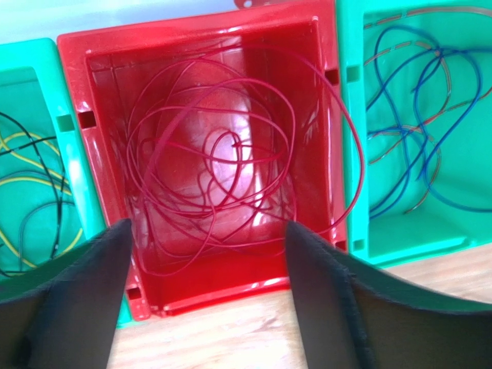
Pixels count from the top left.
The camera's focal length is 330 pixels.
[INFO] end effector tip to the red bin at pixel (185, 21) distance (cm): 9
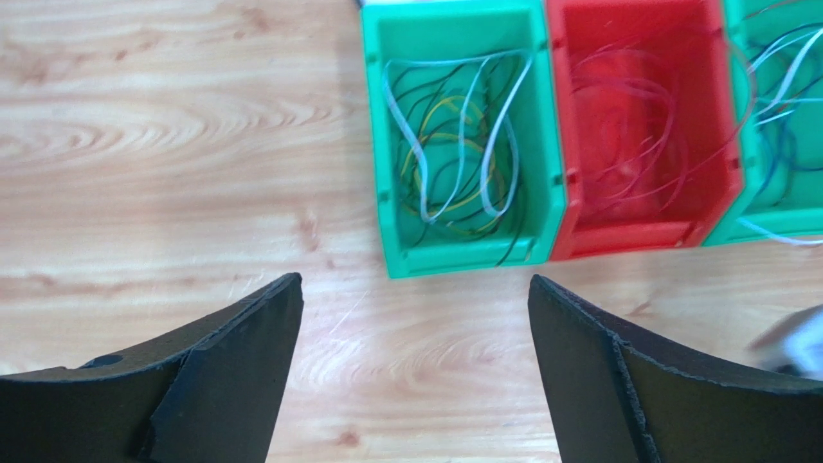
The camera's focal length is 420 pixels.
[INFO] end effector tip to the red bin at pixel (628, 236) distance (cm): 23
